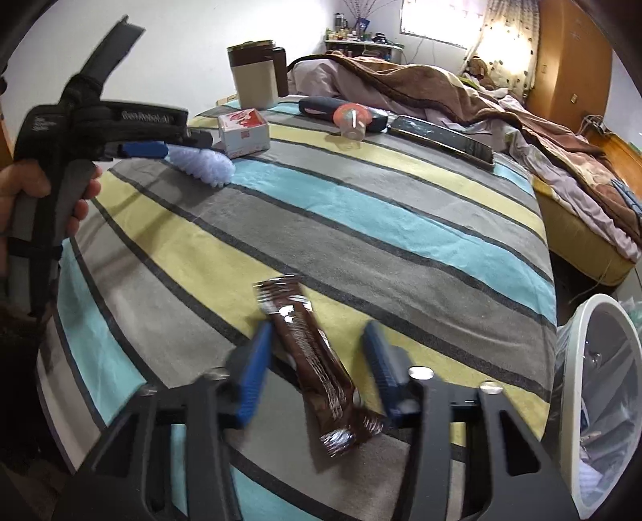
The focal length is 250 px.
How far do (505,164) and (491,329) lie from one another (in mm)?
301

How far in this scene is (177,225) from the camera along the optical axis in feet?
0.618

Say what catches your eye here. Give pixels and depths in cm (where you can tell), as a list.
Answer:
- wrapper (312, 360): 11.0 cm
- white bin (602, 400)

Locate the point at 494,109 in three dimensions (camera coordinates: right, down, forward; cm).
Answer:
(60.3, -52.1, 52.9)

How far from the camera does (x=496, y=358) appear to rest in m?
0.112

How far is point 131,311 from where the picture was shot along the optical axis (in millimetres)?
135

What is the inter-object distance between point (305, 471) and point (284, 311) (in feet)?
0.270

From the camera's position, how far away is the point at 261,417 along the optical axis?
0.334 ft

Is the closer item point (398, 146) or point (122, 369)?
point (122, 369)

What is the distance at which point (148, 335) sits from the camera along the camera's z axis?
0.412 ft

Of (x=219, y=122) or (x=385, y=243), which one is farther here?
(x=219, y=122)

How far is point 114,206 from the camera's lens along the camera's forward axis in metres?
0.215

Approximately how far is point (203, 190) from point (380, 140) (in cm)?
22.3

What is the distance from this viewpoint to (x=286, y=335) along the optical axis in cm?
11.6

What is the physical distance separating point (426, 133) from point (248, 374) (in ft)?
1.189

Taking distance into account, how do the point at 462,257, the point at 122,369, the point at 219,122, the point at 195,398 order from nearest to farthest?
the point at 195,398
the point at 122,369
the point at 462,257
the point at 219,122

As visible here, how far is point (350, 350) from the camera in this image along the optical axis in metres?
0.124

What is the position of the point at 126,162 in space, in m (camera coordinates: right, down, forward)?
(-0.311, -0.171, 0.294)
